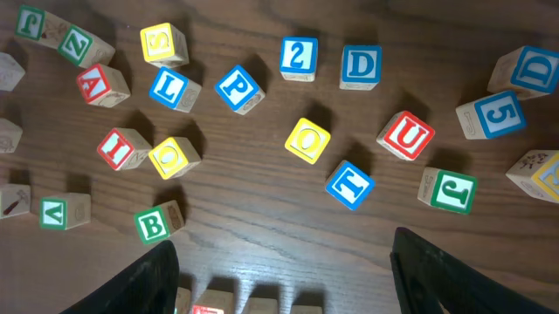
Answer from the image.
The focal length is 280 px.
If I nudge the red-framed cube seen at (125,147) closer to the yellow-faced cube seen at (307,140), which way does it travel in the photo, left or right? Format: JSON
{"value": "right"}
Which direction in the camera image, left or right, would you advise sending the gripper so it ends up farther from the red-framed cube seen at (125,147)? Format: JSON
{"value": "right"}
